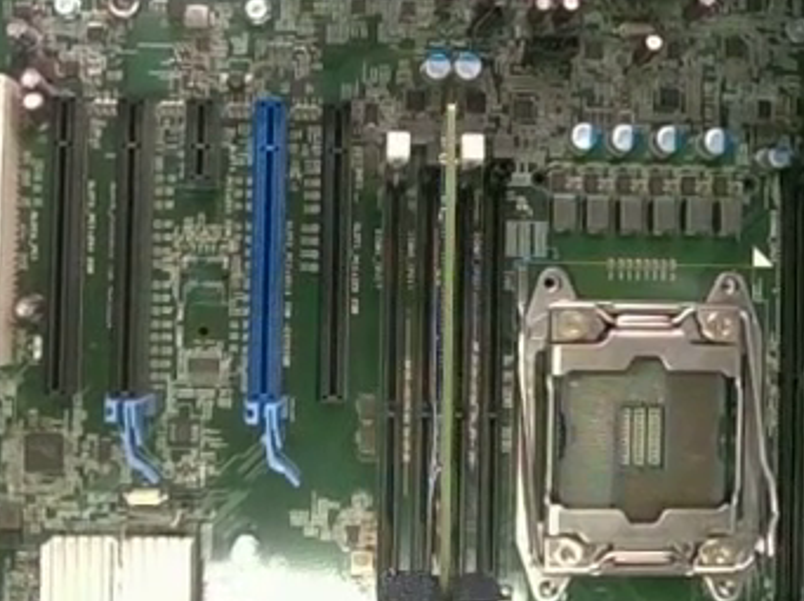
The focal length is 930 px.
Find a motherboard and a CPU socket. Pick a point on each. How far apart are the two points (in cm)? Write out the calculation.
Motherboard: pixel (312, 284), depth ≈ 28.7 cm
CPU socket: pixel (642, 394), depth ≈ 28.8 cm
Offset across the image ≈ 10.8 cm
Depth offset = 28.8 − 28.7 = 0.1 cm
Straight-line distance = √(offset across the image² + depth offset²) = √(10.8² + 0.1²) = 10.8 cm
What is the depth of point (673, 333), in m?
0.286
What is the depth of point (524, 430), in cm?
28.6
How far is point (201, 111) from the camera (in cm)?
28.1
